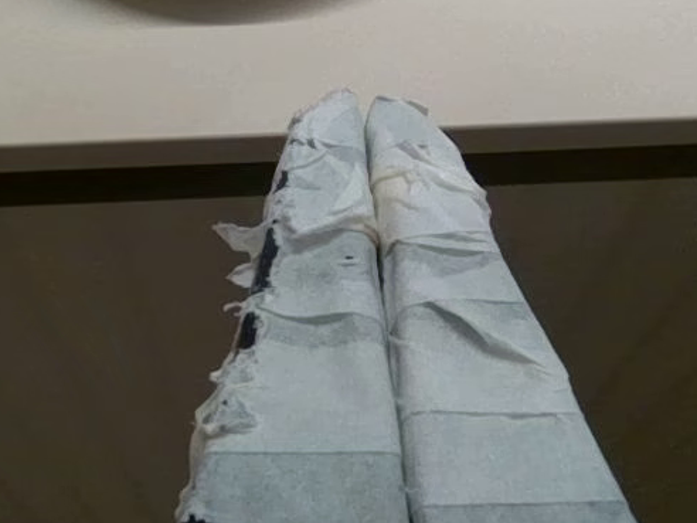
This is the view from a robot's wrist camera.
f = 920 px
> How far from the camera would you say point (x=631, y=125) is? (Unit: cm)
Looks like 27.5 centimeters.
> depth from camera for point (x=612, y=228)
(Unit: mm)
The depth is 329 millimeters.
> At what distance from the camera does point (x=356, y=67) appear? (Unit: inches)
10.9 inches.
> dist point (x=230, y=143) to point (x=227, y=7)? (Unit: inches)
That's roughly 1.9 inches.
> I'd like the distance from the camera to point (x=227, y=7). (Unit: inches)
Somewhere near 11.1 inches.
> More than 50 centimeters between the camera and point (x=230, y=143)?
No.
